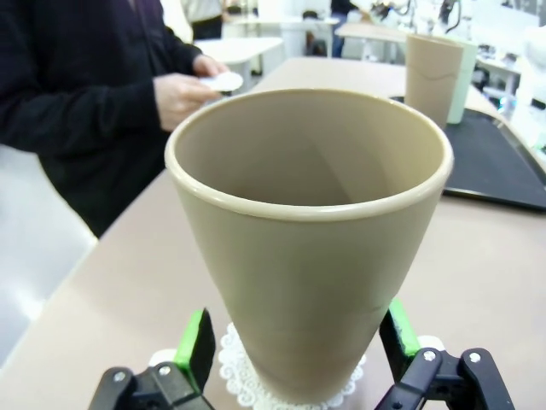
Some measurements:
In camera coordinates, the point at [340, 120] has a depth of twelve centimetres.
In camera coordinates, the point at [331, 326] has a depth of nine centimetres.
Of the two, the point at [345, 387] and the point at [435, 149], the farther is the point at [345, 387].
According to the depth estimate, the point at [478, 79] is one hundred seventy-seven centimetres from the camera.
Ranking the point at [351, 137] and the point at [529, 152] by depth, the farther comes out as the point at [529, 152].
